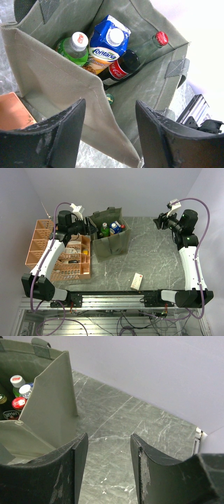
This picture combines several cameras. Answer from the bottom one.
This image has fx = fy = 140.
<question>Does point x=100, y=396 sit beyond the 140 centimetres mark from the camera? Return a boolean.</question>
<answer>False</answer>
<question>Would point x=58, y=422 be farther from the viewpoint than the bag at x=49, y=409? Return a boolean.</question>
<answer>True</answer>
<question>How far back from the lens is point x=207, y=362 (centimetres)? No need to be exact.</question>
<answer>Approximately 41 centimetres.</answer>
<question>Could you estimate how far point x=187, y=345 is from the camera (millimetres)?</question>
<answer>Somewhere near 397 millimetres.</answer>
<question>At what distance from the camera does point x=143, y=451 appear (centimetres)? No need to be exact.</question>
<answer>The camera is 9 centimetres from point x=143, y=451.</answer>
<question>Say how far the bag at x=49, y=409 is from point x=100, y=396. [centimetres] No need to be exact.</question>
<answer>About 34 centimetres.</answer>
